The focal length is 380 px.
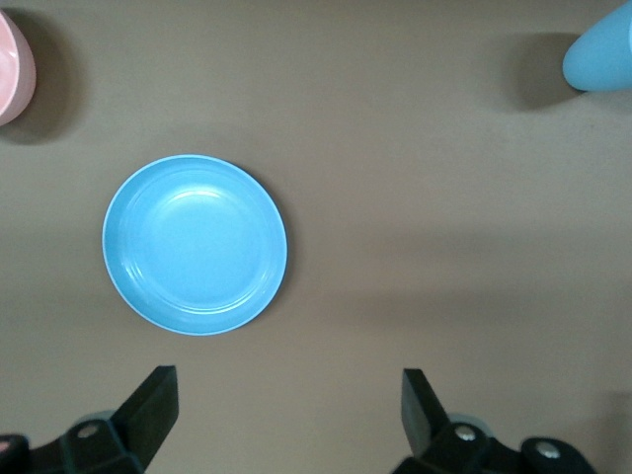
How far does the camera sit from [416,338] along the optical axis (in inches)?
17.93

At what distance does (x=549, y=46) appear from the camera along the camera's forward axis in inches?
15.64

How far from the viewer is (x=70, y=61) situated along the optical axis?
397 millimetres

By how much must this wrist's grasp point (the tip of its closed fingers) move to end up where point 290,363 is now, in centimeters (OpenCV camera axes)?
(-2.3, 9.2, 29.7)

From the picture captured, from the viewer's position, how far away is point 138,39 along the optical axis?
394 mm

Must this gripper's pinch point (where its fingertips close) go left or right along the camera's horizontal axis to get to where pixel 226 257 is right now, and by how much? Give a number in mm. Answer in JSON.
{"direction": "left", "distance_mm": 93}

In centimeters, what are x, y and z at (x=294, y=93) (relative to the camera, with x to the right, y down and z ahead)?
(-2.5, -15.4, 40.4)

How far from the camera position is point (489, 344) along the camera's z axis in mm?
457

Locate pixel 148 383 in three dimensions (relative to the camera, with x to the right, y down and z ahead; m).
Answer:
(-0.059, 0.051, 0.132)

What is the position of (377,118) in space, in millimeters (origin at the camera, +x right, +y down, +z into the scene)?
(64, -128, 409)

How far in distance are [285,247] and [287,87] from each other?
0.556 ft

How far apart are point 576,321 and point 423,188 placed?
0.249 m

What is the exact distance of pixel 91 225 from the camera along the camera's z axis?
430mm

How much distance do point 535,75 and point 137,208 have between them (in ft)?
1.478

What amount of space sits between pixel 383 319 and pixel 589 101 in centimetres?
32.7

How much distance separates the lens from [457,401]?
471mm

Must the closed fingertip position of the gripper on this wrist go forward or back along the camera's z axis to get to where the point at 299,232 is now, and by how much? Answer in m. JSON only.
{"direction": "forward", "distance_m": 0.268}

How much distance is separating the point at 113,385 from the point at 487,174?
20.00 inches

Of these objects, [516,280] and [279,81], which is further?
[516,280]

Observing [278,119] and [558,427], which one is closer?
[278,119]

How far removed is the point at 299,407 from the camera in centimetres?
47.2

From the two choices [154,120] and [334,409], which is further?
[334,409]

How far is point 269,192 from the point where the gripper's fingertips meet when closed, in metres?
0.286

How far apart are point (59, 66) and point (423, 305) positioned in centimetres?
47.5

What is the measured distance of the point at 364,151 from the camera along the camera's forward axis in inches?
16.36
